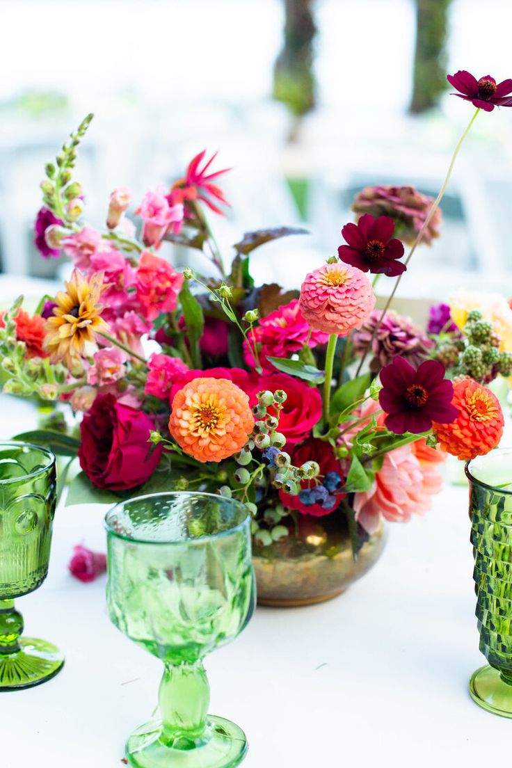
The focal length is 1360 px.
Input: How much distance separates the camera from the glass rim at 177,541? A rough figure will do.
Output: About 75 centimeters.
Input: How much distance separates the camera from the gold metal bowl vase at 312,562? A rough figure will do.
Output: About 95 centimeters.
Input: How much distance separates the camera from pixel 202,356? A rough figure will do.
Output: About 99 centimeters.
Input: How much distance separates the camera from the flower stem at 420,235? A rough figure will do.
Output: About 93 centimeters.
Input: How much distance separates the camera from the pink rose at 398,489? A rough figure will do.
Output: About 93 centimeters.
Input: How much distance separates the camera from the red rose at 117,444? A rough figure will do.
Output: About 90 centimeters.
